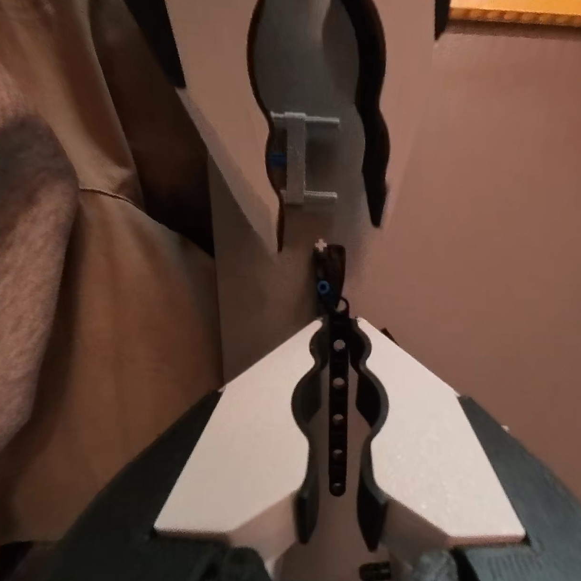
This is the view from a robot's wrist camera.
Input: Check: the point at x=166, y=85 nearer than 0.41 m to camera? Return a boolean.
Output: True
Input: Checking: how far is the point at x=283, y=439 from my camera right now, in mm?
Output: 78 mm.
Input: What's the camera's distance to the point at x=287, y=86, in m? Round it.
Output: 0.20 m.
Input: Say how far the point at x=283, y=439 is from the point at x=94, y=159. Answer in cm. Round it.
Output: 22 cm.
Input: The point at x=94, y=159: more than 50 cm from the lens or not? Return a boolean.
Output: False
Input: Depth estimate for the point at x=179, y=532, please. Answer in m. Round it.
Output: 0.06 m.
